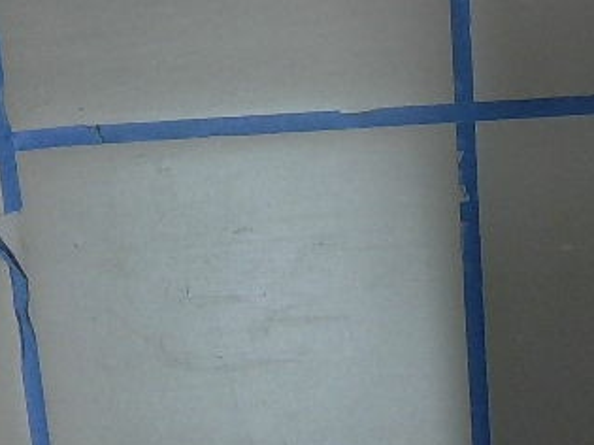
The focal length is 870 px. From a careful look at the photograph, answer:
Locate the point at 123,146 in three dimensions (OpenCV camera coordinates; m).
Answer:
(-0.090, -0.040, 0.467)

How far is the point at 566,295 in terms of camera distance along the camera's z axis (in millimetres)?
453

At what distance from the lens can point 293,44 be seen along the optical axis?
1.457ft

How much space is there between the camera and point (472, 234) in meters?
0.453

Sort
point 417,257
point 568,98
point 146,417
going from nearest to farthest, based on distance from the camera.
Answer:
point 568,98
point 417,257
point 146,417

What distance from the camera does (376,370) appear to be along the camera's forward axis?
47.5cm

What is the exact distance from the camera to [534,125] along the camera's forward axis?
0.436 m

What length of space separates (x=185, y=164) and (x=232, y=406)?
0.442 ft

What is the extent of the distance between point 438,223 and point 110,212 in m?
0.173

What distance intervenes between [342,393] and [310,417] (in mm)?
23

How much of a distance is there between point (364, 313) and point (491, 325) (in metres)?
0.068

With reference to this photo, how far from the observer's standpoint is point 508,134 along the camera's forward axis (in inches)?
17.29

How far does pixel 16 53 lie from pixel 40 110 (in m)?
0.031

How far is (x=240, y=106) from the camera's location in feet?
1.492

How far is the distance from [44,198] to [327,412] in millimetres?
189

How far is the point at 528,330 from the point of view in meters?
0.459

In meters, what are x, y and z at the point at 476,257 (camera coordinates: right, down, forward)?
(0.094, 0.019, 0.455)

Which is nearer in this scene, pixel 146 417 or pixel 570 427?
pixel 570 427

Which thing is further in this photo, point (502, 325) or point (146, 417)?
point (146, 417)

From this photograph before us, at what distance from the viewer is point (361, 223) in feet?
1.507

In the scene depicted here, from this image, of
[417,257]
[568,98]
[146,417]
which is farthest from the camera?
[146,417]

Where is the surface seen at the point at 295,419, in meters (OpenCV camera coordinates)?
(0.000, 0.107, 0.487)

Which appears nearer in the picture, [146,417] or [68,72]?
[68,72]
